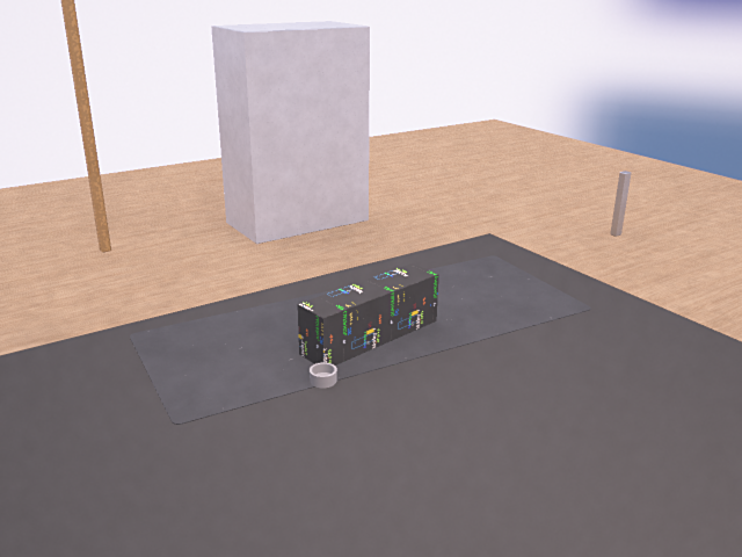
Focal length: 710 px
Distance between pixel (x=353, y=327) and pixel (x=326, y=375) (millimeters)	73
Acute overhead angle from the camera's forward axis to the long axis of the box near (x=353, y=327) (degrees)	48
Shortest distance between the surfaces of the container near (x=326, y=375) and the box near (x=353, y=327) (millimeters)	7
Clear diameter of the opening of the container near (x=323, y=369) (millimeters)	29
